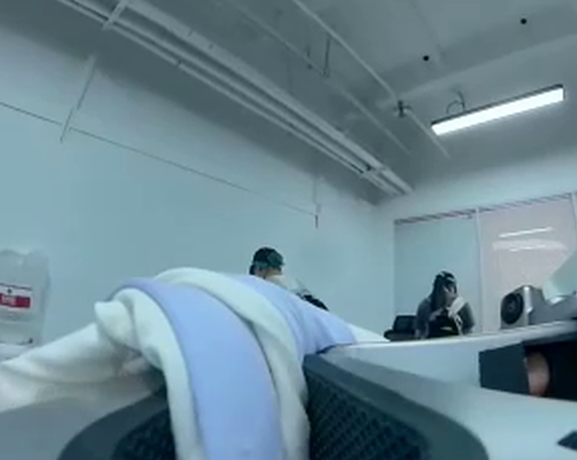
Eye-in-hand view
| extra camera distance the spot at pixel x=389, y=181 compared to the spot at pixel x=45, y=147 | 2.20 m |
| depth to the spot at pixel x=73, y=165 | 1.51 m |
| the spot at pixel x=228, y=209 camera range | 2.34 m |
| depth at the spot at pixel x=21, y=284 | 1.10 m |
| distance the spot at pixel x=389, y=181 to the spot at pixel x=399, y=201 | 0.47 m |
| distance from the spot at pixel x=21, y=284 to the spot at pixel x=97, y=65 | 1.48 m |
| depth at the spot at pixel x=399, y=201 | 3.92 m |
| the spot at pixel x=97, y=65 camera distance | 1.63 m |
